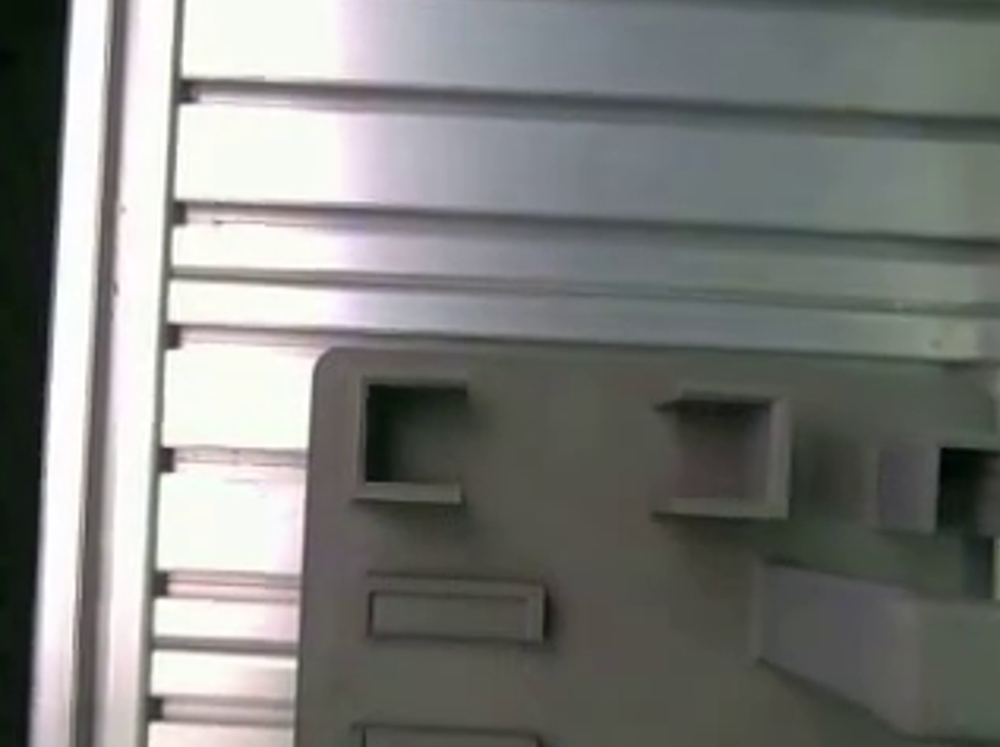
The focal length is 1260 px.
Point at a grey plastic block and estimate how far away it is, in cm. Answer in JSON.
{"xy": [932, 666], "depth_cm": 25.5}
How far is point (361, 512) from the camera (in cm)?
39.6
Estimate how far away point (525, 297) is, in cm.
40.4
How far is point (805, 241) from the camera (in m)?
0.404
